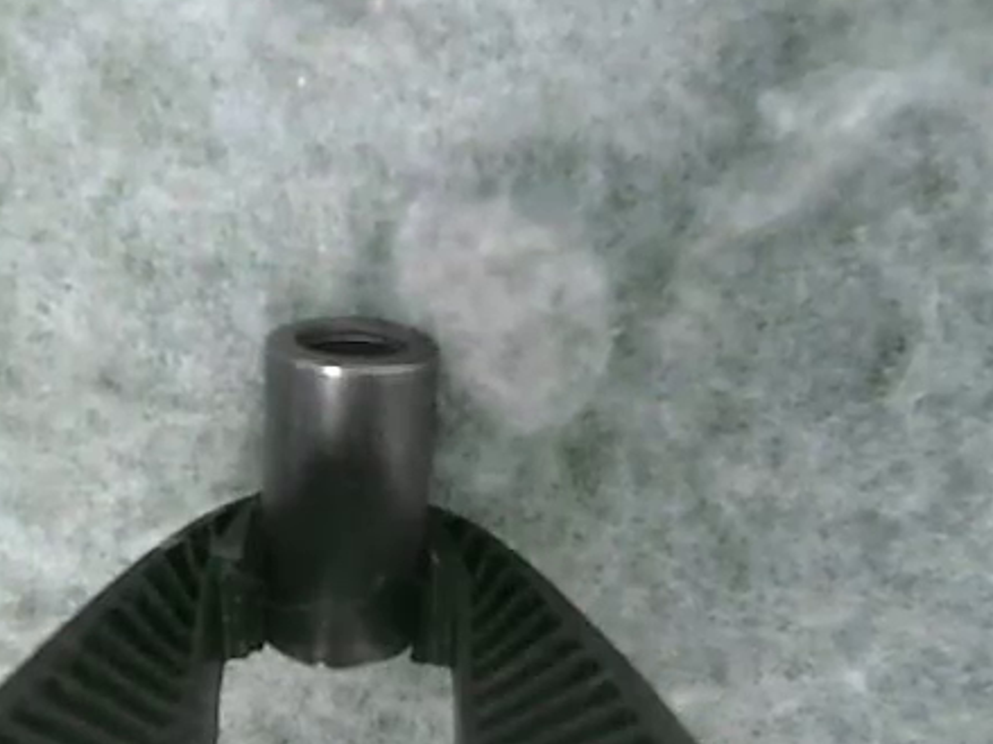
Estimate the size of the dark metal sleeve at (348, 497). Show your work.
Actual size ≈ 4.0 cm
Edges: (346, 663), (352, 317)
Size in the image = √((352 - 346)² + (663 - 317)²) = 346 px
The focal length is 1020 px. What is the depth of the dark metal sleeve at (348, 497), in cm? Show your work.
Depth = focal length · actual size / size in the image = 1020 · 4.0 / 346 = 11.8 cm
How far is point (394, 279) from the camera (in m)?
0.13
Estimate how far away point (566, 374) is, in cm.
12.8
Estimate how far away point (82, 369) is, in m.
0.13
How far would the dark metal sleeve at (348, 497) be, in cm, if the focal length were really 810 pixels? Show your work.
Depth = focal length · actual size / size in the image = 810 · 4.0 / 346 = 9.4 cm
